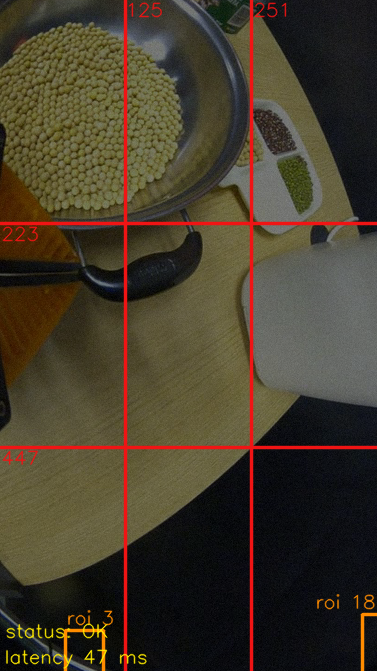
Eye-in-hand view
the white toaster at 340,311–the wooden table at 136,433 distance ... 7 inches
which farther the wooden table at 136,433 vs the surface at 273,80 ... the surface at 273,80
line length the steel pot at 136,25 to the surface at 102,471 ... 15 inches
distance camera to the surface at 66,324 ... 7 inches
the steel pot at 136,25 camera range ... 6 inches
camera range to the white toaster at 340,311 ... 6 inches
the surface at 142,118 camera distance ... 8 inches
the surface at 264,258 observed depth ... 11 inches
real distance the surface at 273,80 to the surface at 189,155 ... 11 inches
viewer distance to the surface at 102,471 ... 8 inches
